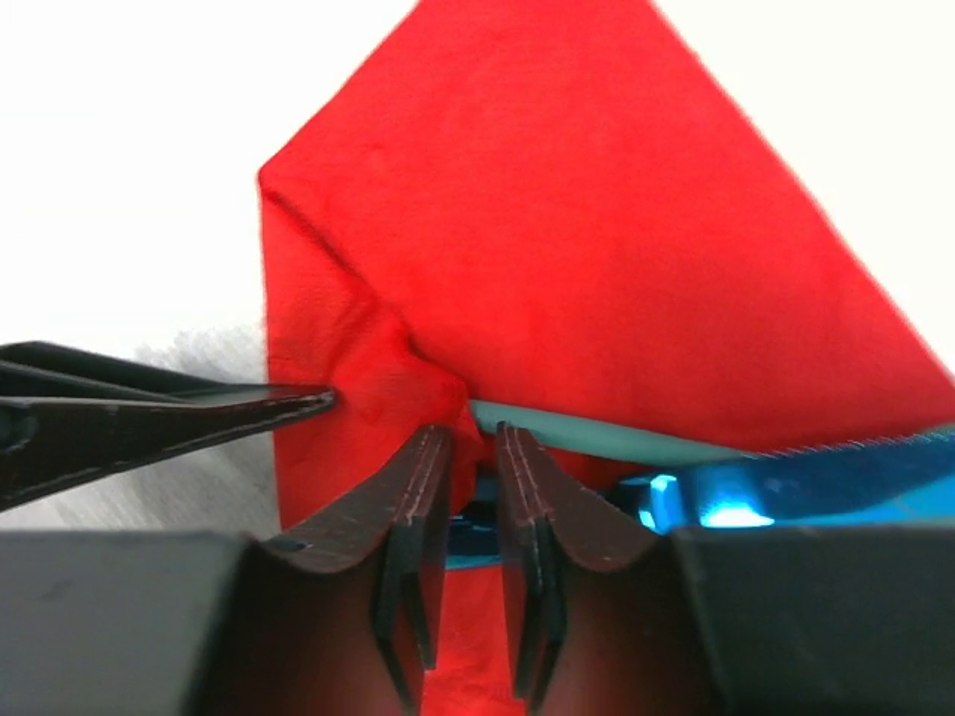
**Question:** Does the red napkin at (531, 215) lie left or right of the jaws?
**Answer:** That's right.

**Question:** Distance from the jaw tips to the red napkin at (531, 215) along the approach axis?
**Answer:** I'd say 1.5in.

